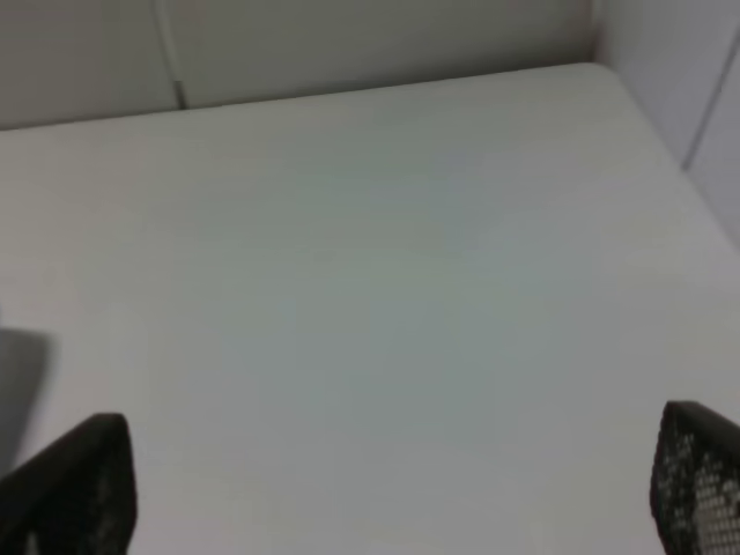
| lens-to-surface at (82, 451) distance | 10 cm |
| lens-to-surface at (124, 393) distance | 44 cm |
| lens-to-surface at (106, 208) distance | 55 cm |
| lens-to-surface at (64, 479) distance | 9 cm |
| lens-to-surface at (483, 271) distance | 50 cm |
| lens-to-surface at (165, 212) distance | 55 cm |
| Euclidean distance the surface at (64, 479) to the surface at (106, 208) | 50 cm |
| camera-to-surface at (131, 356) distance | 46 cm |
